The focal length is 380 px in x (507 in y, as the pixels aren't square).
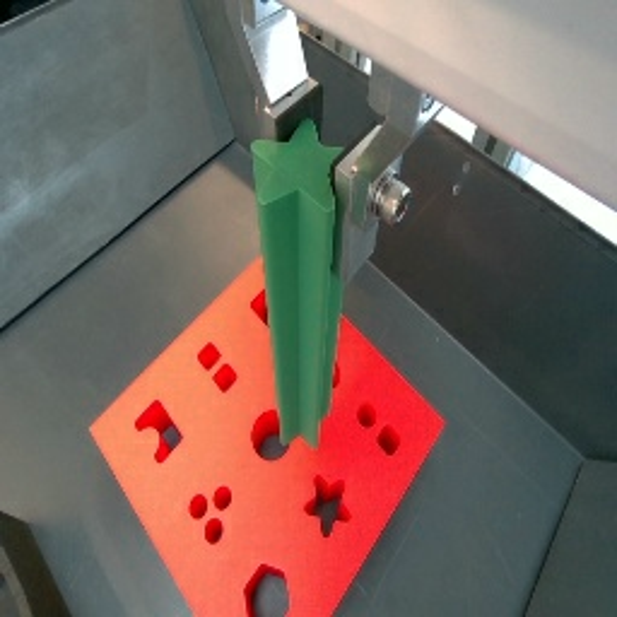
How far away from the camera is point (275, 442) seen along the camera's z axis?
368 millimetres

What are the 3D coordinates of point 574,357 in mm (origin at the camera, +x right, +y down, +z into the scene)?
(257, 35, 350)

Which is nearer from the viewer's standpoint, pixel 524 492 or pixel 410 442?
pixel 410 442

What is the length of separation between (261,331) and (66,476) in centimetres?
21.7

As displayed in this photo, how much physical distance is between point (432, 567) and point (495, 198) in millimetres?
259

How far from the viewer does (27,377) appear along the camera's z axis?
0.406m

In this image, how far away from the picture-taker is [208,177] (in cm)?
53.8

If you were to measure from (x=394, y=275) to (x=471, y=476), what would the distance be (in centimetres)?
18.8

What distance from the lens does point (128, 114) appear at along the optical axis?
48.5 cm

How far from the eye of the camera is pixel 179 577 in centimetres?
28.6

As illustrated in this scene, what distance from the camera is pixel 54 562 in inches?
13.08

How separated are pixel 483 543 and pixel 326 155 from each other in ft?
1.099

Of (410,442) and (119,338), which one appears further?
(119,338)

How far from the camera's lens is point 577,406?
365 mm

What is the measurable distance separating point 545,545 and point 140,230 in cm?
52.2

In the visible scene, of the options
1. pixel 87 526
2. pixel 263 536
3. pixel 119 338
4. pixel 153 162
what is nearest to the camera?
pixel 263 536

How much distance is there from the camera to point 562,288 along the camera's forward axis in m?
0.335

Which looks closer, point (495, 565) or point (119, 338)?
point (495, 565)

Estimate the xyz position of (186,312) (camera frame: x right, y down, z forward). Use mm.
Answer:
(-135, 3, 444)

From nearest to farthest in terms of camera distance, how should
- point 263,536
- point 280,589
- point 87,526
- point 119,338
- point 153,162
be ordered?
1. point 263,536
2. point 280,589
3. point 87,526
4. point 119,338
5. point 153,162

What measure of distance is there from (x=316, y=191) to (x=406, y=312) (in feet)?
1.146

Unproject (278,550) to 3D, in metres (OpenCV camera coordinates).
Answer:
(-0.018, 0.143, 0.295)

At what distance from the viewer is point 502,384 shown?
41.0 cm
